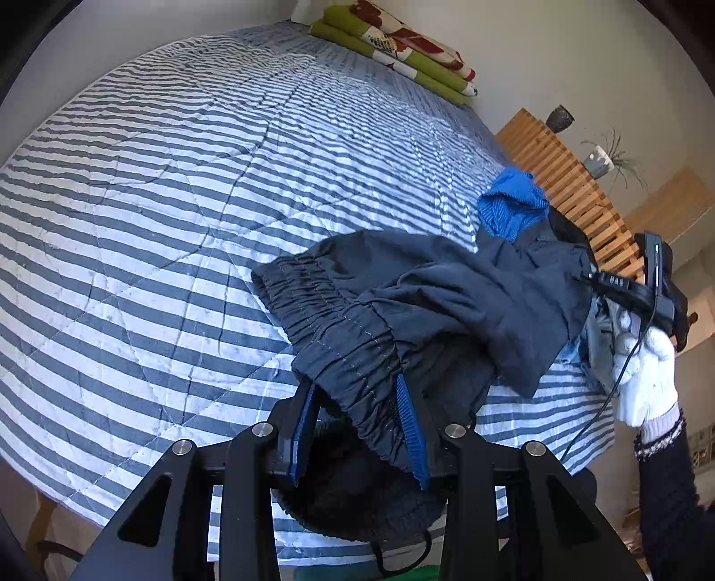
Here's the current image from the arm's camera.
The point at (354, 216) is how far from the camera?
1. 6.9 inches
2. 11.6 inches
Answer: 2
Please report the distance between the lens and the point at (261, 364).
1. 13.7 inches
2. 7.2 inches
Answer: 2
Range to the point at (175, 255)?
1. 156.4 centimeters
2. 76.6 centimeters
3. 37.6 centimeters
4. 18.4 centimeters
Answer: 4
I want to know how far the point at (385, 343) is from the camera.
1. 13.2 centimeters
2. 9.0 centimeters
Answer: 1
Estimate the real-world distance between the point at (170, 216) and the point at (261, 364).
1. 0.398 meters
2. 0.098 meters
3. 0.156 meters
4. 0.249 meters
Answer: 3
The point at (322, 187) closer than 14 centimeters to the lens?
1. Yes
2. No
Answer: 2
